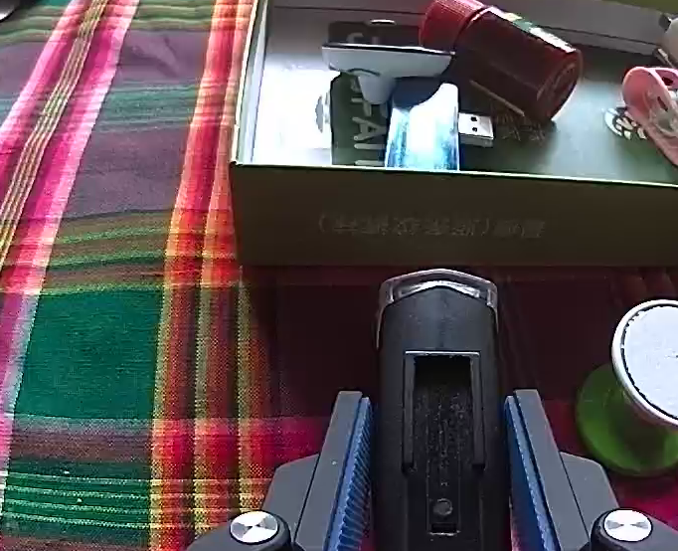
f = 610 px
estimated depth of the surface at (587, 333): 159 mm
estimated depth of the surface at (448, 470): 105 mm
estimated depth of the surface at (278, 64): 224 mm
estimated depth of the surface at (611, 525): 74 mm
estimated depth of the surface at (372, 263): 165 mm
estimated depth of the surface at (109, 428): 137 mm
